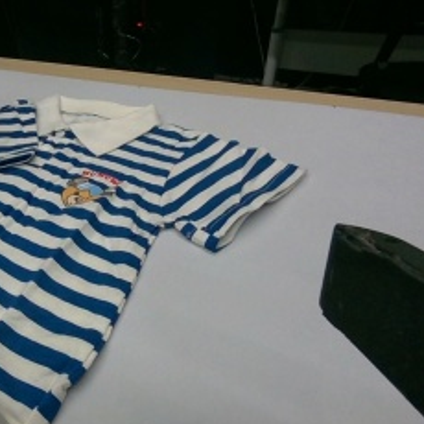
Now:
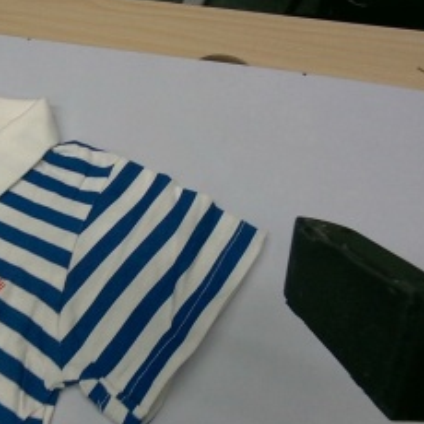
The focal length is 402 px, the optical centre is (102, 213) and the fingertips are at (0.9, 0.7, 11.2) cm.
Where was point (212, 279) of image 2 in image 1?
[268, 186]
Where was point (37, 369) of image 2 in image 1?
[145, 217]
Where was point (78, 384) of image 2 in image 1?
[174, 225]
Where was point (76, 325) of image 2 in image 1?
[173, 201]
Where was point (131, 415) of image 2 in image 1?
[212, 236]
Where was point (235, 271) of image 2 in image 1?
[284, 183]
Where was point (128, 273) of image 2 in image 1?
[209, 182]
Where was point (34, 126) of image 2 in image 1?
[145, 115]
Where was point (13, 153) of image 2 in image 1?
[131, 126]
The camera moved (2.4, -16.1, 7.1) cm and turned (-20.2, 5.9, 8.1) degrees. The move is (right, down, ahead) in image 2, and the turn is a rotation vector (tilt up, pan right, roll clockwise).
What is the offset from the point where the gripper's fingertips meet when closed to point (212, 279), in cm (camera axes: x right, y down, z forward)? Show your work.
Match in image 1: (268, 186)
Lens distortion: small
Without the rotation = (268, 186) rotated by (20.2, -5.9, -8.1) degrees = (219, 15)
Parallax in y = 15 - 279 = -264 px
Pixels from centre = 15 - 213 = -198 px
Depth = (focal length * move down - pixels from centre * move ahead) / parallax = (402 * (-16.1) - (-198) * 7.1) / (-264) = (-6472.2 - (-1405.8)) / (-264) = -5066.4 / (-264) = 19.2 cm
Right of the camera = (x - centre x) * depth / focal length = (212 - 102) * 19.2 / 402 = 5.3 cm
Down from the camera = (y - centre y) * depth / focal length = (279 - 213) * 19.2 / 402 = 3.2 cm
From the fingertips = (right, down, depth) - fingertips = (5.3, 3.2, 19.2) - (0.9, 0.7, 11.2) = (4.4, 2.5, 8.0) cm
Between the fingers? no
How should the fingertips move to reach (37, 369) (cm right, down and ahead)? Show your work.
Match in image 1: (145, 217)
Lens distortion: small
Without the rotation = (145, 217) rotated by (20.2, -5.9, -8.1) degrees = (94, 67)
Parallax in y = 67 - 369 = -302 px
Pixels from centre = 67 - 213 = -146 px
Depth = (focal length * move down - pixels from centre * move ahead) / parallax = (402 * (-16.1) - (-146) * 7.1) / (-302) = (-6472.2 - (-1036.6)) / (-302) = -5435.6 / (-302) = 18.0 cm
Right of the camera = (x - centre x) * depth / focal length = (37 - 102) * 18.0 / 402 = -2.9 cm
Down from the camera = (y - centre y) * depth / focal length = (369 - 213) * 18.0 / 402 = 7.0 cm
From the fingertips = (right, down, depth) - fingertips = (-2.9, 7.0, 18.0) - (0.9, 0.7, 11.2) = (-3.8, 6.3, 6.8) cm
Between the fingers? no
